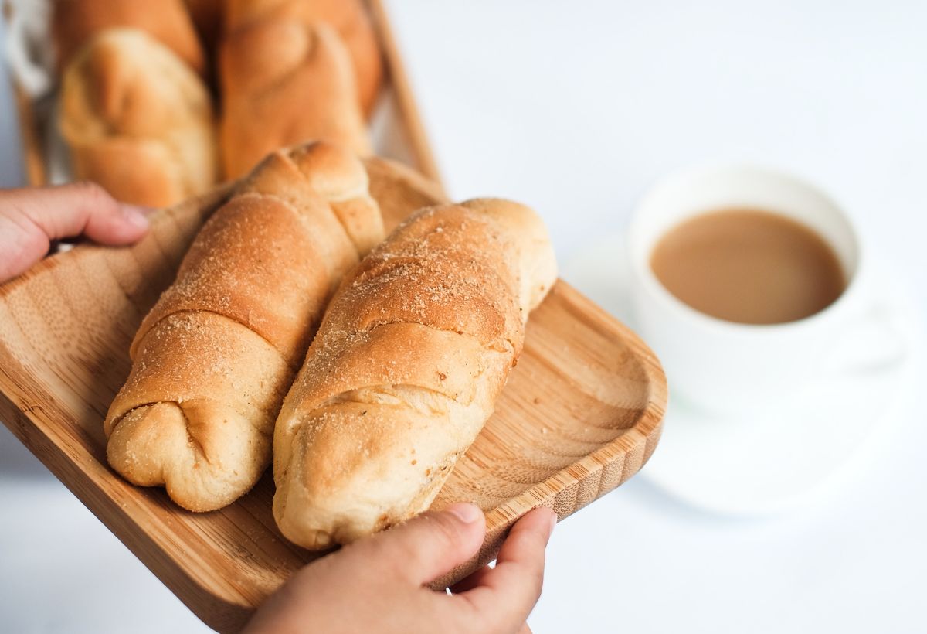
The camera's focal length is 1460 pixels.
Is the bread roll located at (240,328) more distant from the camera than 90 centimeters?
1) No
2) Yes
Answer:
1
What is the depth value of the white coffee cup?
1) 97.8 centimeters
2) 175.8 centimeters
3) 30.3 centimeters
4) 54.4 centimeters
Answer:
4
please estimate depth for the blurred bread in background located at (137,120)
1) 28.5 centimeters
2) 62.0 centimeters
Answer:
2
Please tell me the depth of the point at (717,67) as seen from the camera.
1) 163.1 centimeters
2) 77.5 centimeters
3) 36.8 centimeters
4) 343.0 centimeters
Answer:
2
What's the depth to the point at (211,506)?
1) 43.5 centimeters
2) 61.0 centimeters
Answer:
1
Please tell me the depth of the point at (427,445) as seen from the camera.
1) 42.6 centimeters
2) 68.4 centimeters
Answer:
1
